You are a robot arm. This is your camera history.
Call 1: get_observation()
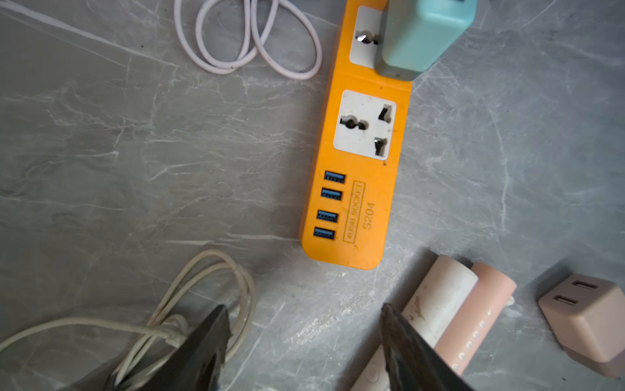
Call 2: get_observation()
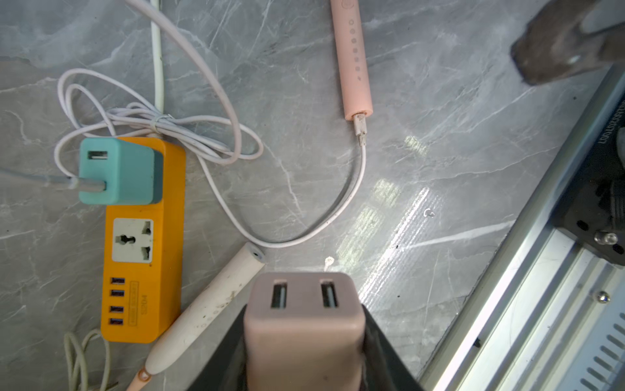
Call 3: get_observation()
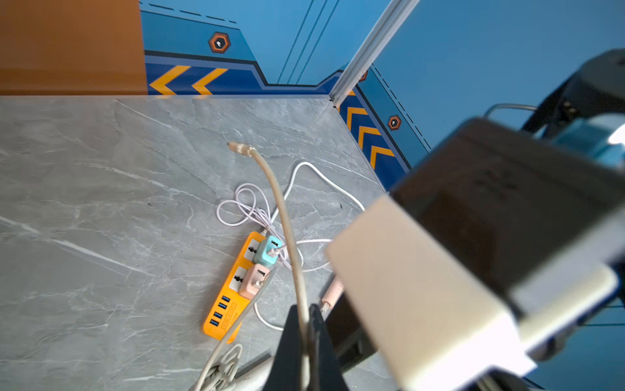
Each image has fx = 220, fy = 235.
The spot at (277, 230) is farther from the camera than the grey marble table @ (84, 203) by 5.1 in.
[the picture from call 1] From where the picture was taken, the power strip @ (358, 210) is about 5.0 in away.
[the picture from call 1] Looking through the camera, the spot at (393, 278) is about 6.3 in away.
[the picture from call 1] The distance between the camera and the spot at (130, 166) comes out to 5.9 in.
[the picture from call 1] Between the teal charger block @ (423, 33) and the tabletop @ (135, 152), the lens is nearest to the teal charger block.
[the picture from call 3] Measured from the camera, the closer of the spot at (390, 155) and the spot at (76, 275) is the spot at (76, 275).
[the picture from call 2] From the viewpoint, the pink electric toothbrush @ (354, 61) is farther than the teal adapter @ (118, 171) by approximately 2.0 in.
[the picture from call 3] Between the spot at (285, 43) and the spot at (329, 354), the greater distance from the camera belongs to the spot at (285, 43).
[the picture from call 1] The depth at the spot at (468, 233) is 6.4 in.
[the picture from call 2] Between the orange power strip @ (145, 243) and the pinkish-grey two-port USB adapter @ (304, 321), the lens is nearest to the pinkish-grey two-port USB adapter.
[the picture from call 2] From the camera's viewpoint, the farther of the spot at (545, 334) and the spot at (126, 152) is the spot at (545, 334).
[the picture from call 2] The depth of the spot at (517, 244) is 7.9 in.
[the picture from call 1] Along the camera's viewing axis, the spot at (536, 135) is 6.7 in out.
